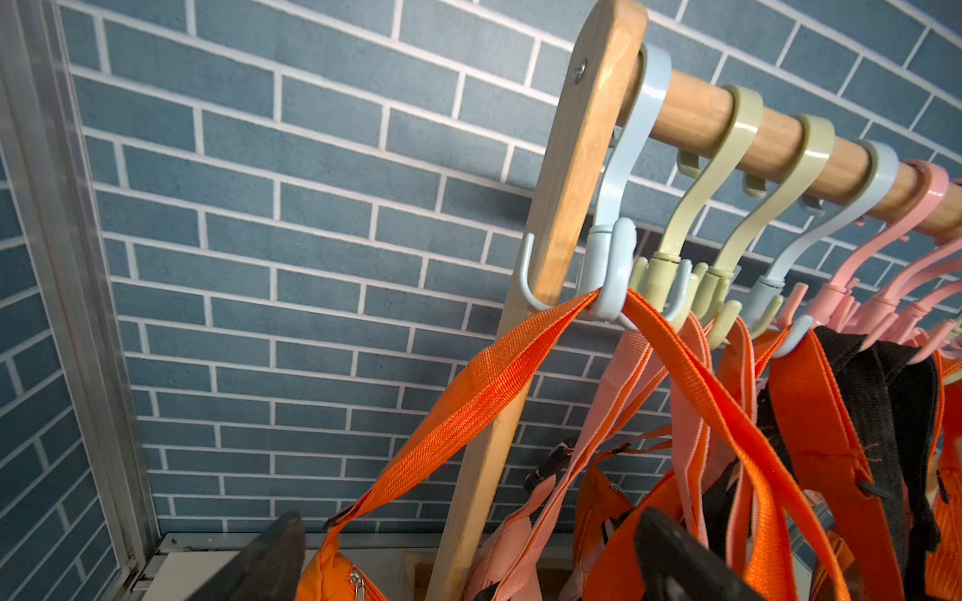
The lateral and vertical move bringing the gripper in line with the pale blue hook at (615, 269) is 6.4 centimetres right and 4.0 centimetres up.
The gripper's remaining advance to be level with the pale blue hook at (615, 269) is 8.0 centimetres.
